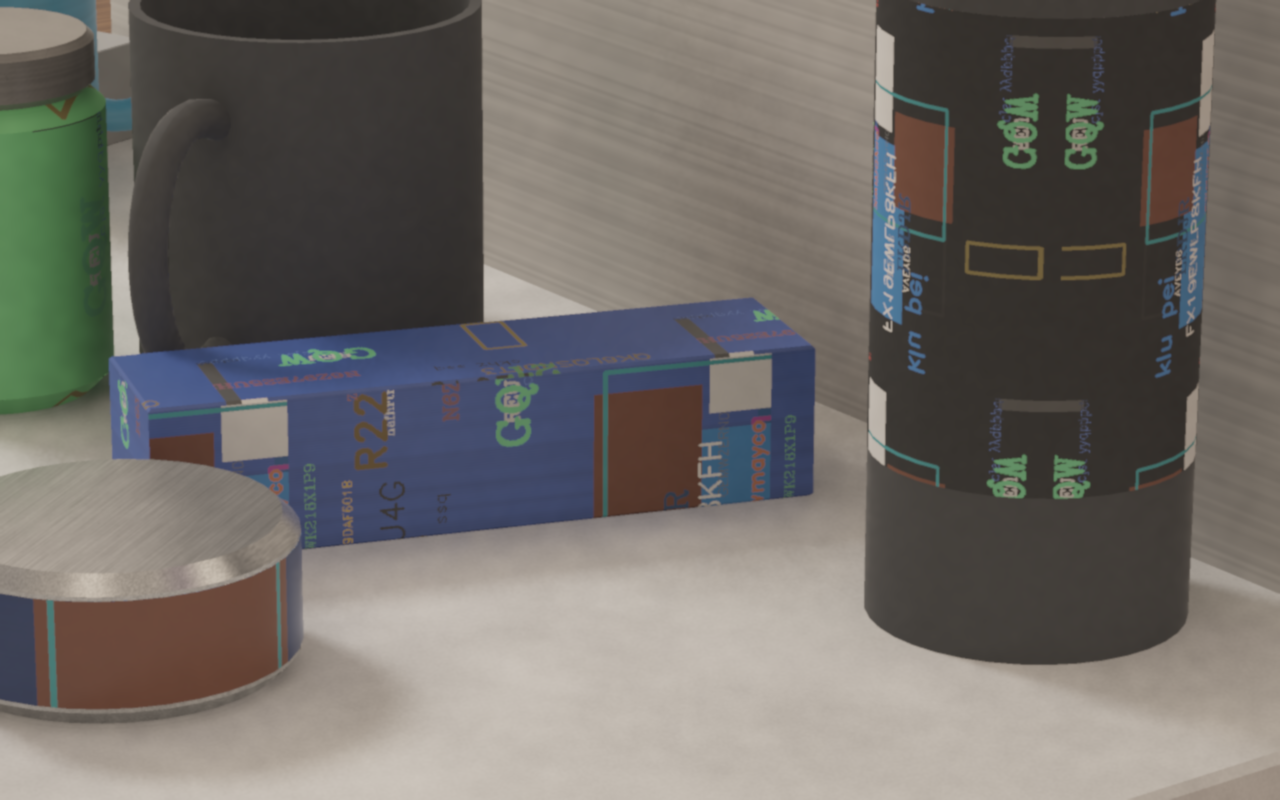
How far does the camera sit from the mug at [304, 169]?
About 112cm.
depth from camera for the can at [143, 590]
It's roughly 97cm from the lens.
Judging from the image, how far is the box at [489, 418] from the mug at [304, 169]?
Around 9cm.
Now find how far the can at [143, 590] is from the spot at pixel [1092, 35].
It comes to 24cm.
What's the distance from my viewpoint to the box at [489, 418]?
Maybe 109cm.
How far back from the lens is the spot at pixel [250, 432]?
Close to 107cm.
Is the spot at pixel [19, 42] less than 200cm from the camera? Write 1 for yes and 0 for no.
1
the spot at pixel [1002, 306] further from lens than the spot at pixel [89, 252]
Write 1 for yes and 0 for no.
0
